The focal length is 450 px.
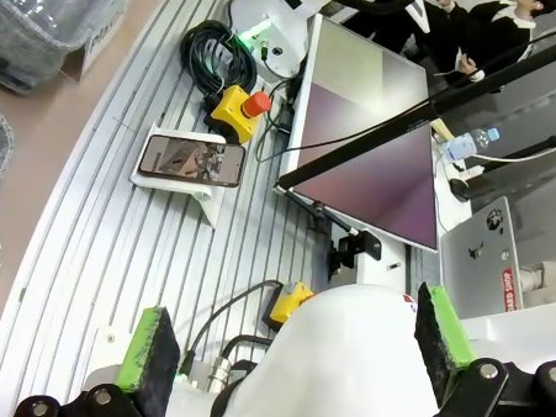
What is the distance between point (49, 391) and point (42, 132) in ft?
0.97

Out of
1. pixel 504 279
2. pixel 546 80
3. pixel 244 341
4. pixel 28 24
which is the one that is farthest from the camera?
pixel 546 80

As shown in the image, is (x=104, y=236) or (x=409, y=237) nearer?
(x=104, y=236)

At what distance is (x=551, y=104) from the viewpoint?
8.729 ft

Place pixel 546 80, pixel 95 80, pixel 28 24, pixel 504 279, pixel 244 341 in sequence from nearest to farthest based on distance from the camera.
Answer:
pixel 28 24, pixel 95 80, pixel 244 341, pixel 504 279, pixel 546 80

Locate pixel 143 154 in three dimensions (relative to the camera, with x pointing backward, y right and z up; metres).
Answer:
(-0.630, -0.196, 0.078)

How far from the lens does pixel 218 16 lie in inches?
34.65

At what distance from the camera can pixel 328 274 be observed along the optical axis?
888 mm

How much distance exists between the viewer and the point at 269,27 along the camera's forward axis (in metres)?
0.86

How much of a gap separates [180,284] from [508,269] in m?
0.67

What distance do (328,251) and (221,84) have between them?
39.4cm

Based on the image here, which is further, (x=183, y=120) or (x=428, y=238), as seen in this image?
(x=428, y=238)

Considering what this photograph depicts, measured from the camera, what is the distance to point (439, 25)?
2359 millimetres

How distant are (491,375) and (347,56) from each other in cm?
107.8

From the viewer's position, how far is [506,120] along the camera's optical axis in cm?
295.5

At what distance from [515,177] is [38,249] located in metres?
2.89

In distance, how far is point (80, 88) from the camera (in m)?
0.44

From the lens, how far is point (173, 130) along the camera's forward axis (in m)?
0.66

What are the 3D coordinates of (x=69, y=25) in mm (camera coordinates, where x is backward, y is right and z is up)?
(-381, -205, 179)

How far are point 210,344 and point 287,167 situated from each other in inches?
14.44

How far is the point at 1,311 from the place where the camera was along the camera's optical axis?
321mm

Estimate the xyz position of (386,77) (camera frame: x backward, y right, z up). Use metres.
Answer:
(-1.121, 0.287, 0.345)
